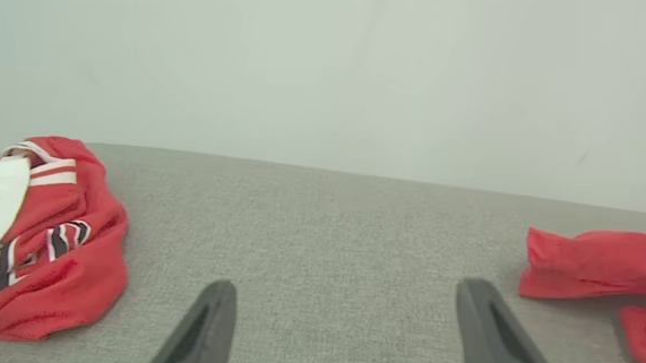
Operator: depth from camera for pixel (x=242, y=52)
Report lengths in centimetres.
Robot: 65.5 centimetres.
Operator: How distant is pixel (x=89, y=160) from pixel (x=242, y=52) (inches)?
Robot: 11.6 inches.
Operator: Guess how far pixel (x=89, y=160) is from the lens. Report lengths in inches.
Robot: 15.8 inches.
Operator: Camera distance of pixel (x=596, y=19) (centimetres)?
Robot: 61.0 centimetres.
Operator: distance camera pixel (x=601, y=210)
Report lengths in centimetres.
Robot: 48.0 centimetres.
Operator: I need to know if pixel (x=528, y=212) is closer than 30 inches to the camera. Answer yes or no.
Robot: Yes.
